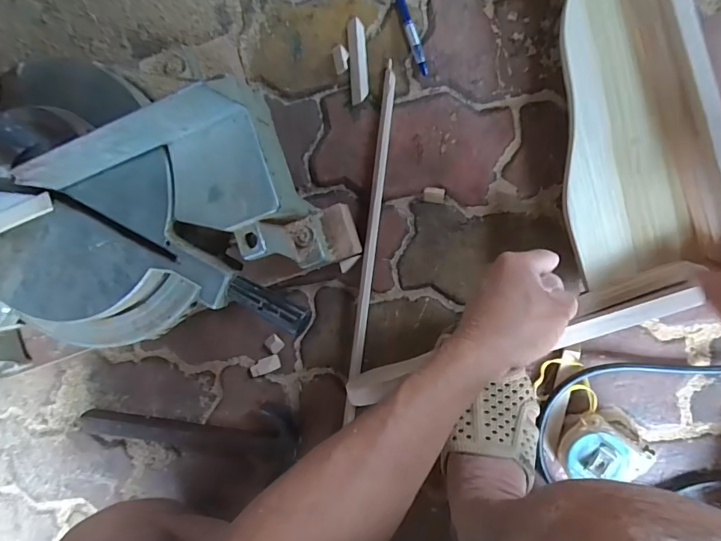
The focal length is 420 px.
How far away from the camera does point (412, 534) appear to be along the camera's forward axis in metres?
0.480

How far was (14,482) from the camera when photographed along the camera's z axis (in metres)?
0.646

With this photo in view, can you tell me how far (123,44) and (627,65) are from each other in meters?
0.580

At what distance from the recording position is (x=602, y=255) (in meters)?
0.385

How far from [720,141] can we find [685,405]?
277 mm

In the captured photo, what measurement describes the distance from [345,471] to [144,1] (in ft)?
1.946

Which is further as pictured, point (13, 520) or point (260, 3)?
point (13, 520)

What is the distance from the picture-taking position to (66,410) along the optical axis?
24.46 inches

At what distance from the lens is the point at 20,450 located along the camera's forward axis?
0.648 meters

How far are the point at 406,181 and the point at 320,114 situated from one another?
129mm

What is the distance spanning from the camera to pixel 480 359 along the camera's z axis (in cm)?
29.8

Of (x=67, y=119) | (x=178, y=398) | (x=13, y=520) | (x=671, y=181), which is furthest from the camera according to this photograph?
(x=13, y=520)

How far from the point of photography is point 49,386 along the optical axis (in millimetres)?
615

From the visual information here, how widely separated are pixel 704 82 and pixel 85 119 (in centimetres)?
56.9

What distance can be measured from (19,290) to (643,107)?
0.653m

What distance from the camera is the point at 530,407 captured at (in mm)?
431

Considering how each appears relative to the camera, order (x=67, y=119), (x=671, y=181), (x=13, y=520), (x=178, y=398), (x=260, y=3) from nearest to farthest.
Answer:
(x=671, y=181), (x=67, y=119), (x=260, y=3), (x=178, y=398), (x=13, y=520)

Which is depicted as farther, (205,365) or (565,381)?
(205,365)

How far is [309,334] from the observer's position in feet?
1.743

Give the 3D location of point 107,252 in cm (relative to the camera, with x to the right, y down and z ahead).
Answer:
(-24.7, -1.7, 44.4)

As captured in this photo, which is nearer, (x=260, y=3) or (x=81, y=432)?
(x=260, y=3)

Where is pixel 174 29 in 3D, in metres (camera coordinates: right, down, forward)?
(-0.223, -0.293, 0.538)

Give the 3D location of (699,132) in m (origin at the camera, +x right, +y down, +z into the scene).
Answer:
(0.311, -0.126, 0.358)
